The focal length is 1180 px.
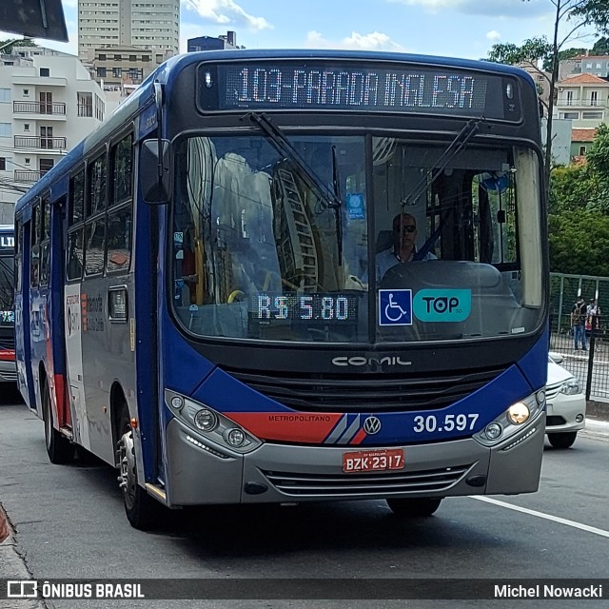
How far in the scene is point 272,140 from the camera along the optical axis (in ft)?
25.0

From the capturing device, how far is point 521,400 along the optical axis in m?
7.89

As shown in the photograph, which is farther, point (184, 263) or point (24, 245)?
point (24, 245)

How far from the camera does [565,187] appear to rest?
6656 cm

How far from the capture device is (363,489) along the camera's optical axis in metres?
7.55

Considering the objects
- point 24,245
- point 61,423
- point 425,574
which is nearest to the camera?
point 425,574

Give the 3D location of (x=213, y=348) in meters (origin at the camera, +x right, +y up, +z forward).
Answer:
(-0.57, -0.28, 7.46)

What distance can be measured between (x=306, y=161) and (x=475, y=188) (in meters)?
1.19

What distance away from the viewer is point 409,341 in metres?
7.60

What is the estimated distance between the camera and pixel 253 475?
24.3 ft

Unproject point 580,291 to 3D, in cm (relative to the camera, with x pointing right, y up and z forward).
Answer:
(545, 25, 2331)

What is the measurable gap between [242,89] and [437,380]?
2.27m

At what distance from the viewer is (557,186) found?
6744 cm

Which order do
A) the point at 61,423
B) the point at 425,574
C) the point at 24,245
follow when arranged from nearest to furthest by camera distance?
the point at 425,574, the point at 61,423, the point at 24,245

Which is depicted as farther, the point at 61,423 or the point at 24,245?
the point at 24,245

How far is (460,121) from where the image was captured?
7.91 meters

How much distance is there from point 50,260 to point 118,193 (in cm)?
418

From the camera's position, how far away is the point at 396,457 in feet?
24.7

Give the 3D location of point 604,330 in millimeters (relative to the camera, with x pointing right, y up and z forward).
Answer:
(4881, -425, 19234)

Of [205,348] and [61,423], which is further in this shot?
[61,423]

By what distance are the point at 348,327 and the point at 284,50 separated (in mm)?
1911

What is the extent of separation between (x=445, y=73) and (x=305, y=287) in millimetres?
1812

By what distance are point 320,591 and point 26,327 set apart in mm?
10057
